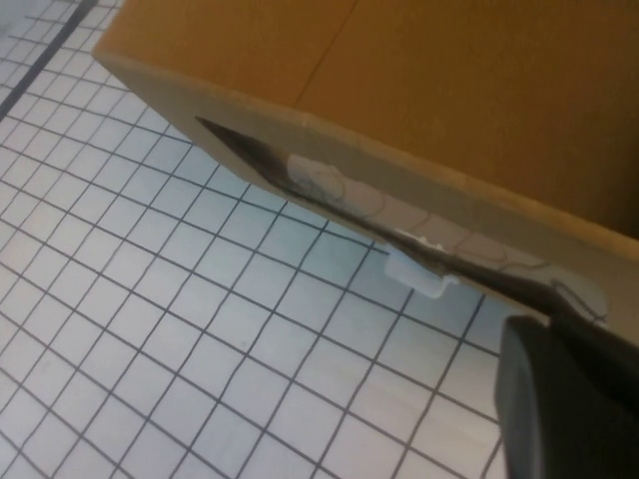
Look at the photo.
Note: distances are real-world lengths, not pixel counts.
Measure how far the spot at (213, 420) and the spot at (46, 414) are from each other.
16.1 cm
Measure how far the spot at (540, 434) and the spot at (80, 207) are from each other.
62.4 cm
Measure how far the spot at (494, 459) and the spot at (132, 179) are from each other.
44.5 cm
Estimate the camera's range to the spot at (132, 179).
63.1 cm
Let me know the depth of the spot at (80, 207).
63.7 cm
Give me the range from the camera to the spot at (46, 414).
51.0 cm
